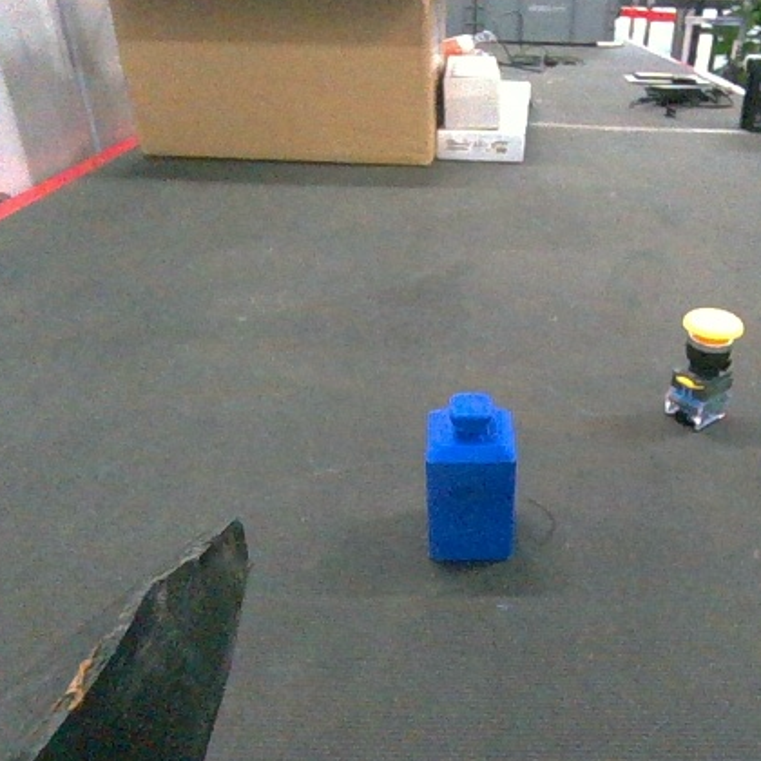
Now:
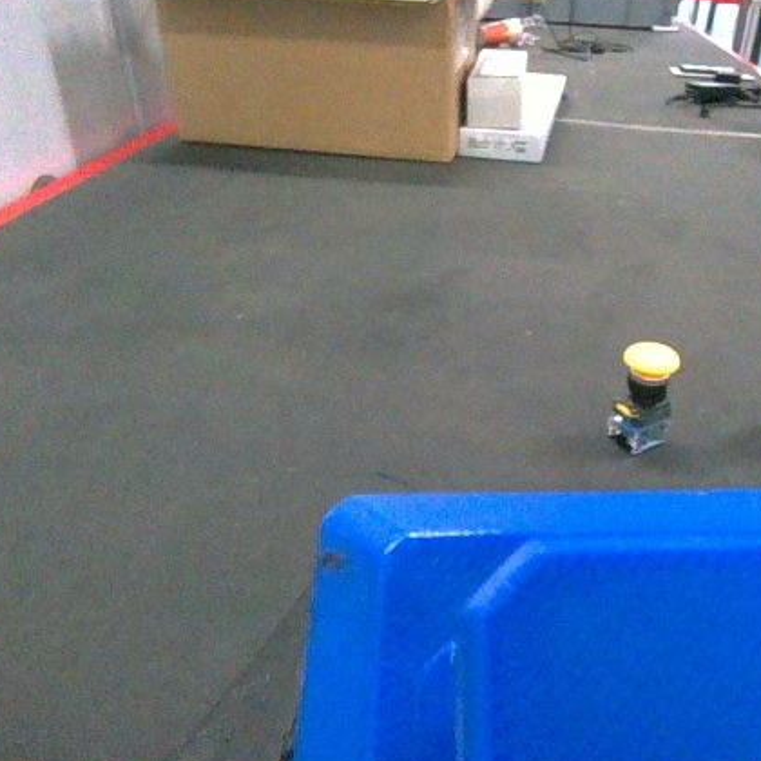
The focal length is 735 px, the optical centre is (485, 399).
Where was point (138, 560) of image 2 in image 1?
hidden
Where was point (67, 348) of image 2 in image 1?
[53, 361]
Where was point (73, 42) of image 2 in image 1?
[21, 53]
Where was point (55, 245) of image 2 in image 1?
[21, 260]
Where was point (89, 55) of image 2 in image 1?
[40, 67]
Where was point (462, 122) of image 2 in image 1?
[440, 124]
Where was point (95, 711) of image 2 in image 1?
hidden
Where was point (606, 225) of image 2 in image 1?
[602, 216]
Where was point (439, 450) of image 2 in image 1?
hidden
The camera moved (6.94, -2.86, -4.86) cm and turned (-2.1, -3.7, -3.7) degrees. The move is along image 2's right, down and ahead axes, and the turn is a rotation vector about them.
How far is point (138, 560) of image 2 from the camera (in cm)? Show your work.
Same point in image 1: hidden, so can't triangulate
Depth ≈ 45.0 cm
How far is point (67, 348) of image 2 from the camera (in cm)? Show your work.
Same point in image 1: (53, 361)
Lens distortion: small
With the camera's turn undone = (53, 361) rotated by (2.1, 3.7, 3.7) degrees = (117, 310)
Disparity in x = 117 − 67 = 50 px
Pixels from centre = 117 − 485 = -368 px
Depth = (focal length × move right − pixels from centre × move ahead) / disparity = (735 × 6.94 − (-368) × (-4.86)) / 50 = (5100.9 − 1788.48) / 50 = 3312.42 / 50 = 66.2 cm
